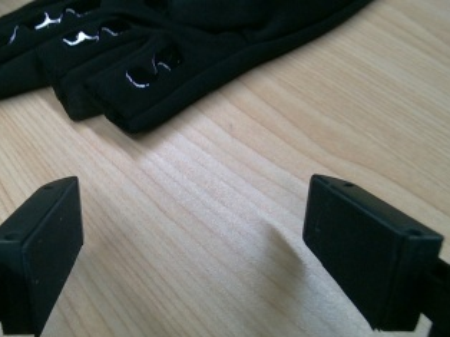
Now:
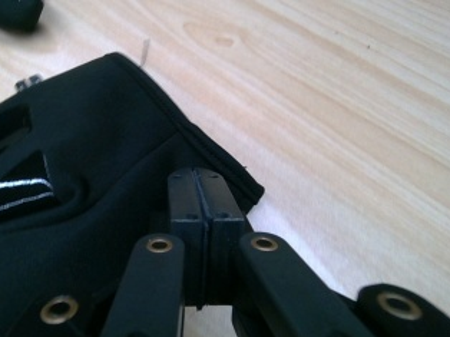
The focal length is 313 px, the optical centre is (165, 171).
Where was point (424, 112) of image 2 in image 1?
out of view
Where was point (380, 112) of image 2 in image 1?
out of view
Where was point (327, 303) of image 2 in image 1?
on the gripper
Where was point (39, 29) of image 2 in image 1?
out of view
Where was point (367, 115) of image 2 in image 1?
out of view
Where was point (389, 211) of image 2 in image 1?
out of view
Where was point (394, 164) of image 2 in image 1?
out of view
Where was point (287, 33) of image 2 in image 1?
out of view
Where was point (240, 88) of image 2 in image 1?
out of view
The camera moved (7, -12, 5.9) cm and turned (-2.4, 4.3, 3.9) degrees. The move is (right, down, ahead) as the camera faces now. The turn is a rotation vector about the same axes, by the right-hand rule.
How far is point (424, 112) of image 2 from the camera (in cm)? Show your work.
In image 1: out of view, so can't triangulate
Depth ≈ 14.7 cm
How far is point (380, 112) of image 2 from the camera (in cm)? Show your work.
In image 1: out of view, so can't triangulate
Depth ≈ 14.5 cm
